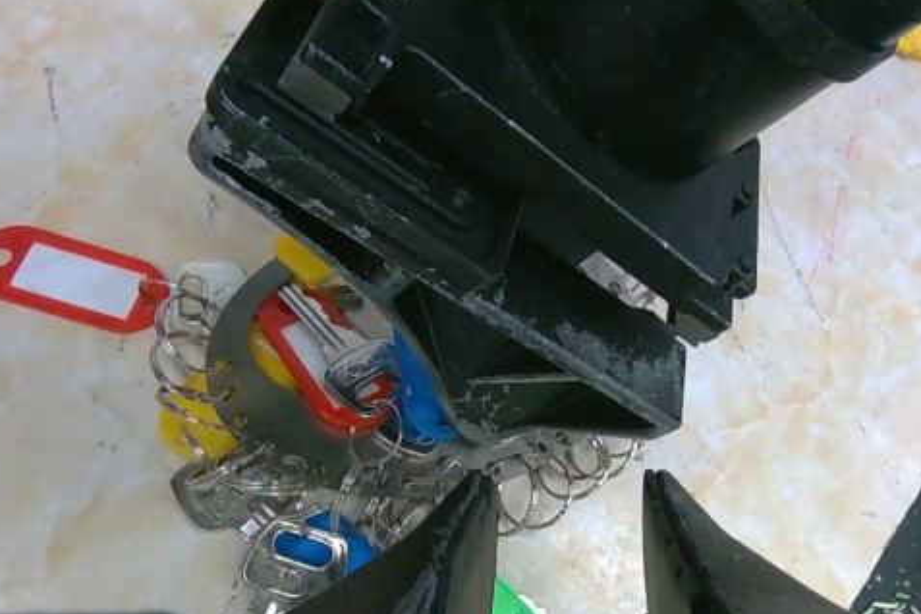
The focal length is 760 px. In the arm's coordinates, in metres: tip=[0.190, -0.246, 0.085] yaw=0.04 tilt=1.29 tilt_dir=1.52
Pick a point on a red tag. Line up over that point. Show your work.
Red tag: at (22, 265)
Spot straight below the gripper: (497, 559)
Gap right in the image ≈ -0.133 m
Gap up in the image ≈ 0.068 m
Image right, in the arm's axes = (cos(yaw), sin(yaw)) = (cos(0.04), sin(0.04)) = (0.999, 0.040)
Image up, in the arm's axes = (-sin(yaw), cos(yaw)) = (-0.040, 0.999)
Move = gap right * image right + gap up * image up = -0.133 * (0.999, 0.040) + 0.068 * (-0.040, 0.999) = (-0.136, 0.063) m
Goal = tip + move = (0.190, -0.246) + (-0.136, 0.063) = (0.054, -0.183) m
Distance to move = sqrt((-0.136)^2 + 0.063^2) = 0.150 m
Lined up before the move (within 0.02 m)? 0.150 >= 0.02, so no
